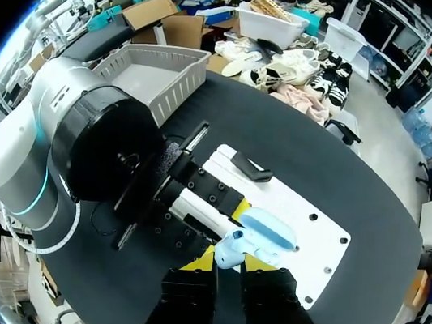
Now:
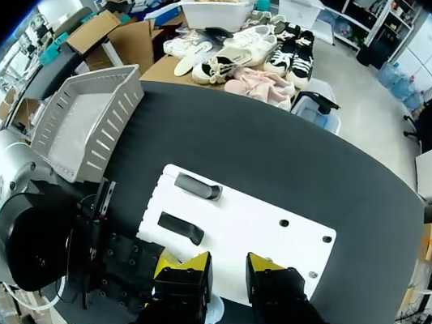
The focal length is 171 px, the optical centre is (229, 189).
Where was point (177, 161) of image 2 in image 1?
[231, 143]
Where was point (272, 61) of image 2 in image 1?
[313, 84]
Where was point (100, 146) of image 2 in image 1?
[159, 111]
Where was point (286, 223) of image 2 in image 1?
[315, 217]
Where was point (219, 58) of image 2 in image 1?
[268, 70]
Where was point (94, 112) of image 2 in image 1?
[149, 82]
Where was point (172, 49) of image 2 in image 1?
[223, 50]
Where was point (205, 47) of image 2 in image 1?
[255, 56]
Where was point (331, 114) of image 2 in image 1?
[353, 146]
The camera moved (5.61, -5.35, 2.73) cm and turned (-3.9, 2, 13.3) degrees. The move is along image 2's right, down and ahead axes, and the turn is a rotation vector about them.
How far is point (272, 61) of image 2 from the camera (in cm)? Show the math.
Match in image 1: (313, 84)
Lens distortion: too large to triangulate
Depth by eye: about 55.4 cm
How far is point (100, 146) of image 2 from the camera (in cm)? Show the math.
Match in image 1: (159, 111)
Lens distortion: too large to triangulate
Depth by eye: about 23.4 cm
